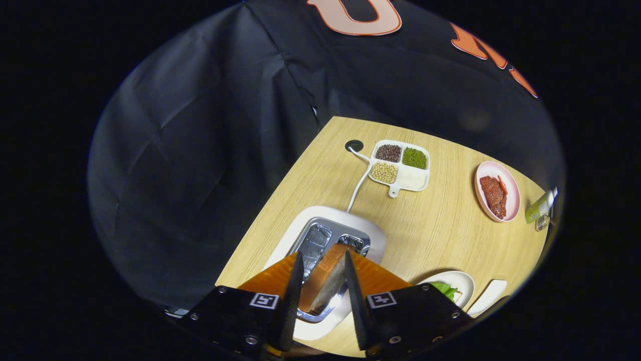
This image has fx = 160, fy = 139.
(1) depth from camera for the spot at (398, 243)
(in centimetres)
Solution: 29.9 cm
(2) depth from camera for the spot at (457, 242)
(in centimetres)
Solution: 25.6 cm
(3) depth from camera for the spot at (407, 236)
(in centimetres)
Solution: 30.3 cm
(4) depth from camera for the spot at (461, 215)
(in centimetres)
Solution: 28.6 cm
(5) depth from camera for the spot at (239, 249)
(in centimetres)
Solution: 37.2 cm
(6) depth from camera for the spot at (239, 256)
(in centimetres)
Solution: 36.0 cm
